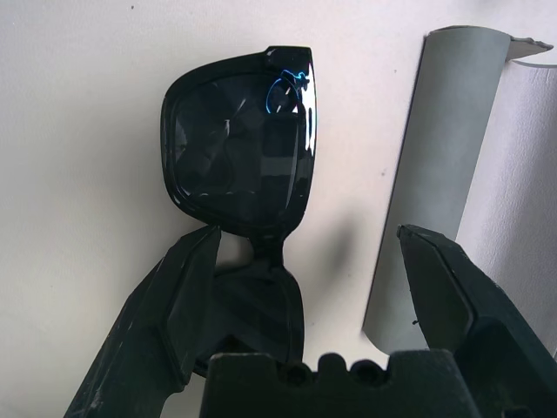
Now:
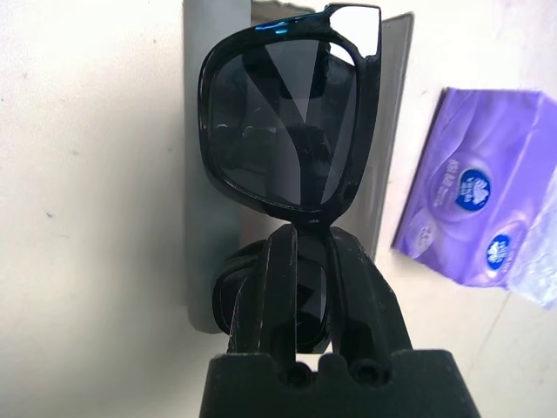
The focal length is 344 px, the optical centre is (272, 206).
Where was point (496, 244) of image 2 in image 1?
out of view
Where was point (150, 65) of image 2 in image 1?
[392, 93]
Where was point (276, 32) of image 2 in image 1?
moved
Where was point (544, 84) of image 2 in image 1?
out of view
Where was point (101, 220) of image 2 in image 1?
[322, 236]
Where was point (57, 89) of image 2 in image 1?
[320, 111]
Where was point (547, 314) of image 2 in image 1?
out of view
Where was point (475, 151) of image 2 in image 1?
out of view
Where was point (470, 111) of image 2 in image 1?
out of view
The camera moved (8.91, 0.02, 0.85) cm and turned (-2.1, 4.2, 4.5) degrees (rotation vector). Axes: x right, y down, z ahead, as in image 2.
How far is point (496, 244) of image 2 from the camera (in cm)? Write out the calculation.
Match in image 1: out of view, so can't triangulate
Depth by eye ≈ 20.4 cm
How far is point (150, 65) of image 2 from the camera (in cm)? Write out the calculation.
Match in image 1: (392, 93)
Lens distortion: small
Corrected for the turn = (392, 93) rotated by (2.1, -4.2, -4.5) degrees = (356, 73)
Parallax in x = 356 - 150 = 206 px
Pixels from centre = 356 - 272 = 84 px
Depth = (focal length × move right - pixels from centre × move ahead) / parallax = (344 × 8.91 - 84 × 0.85) / 206 = (3065.04 - 71.4) / 206 = 2993.64 / 206 = 14.5 cm
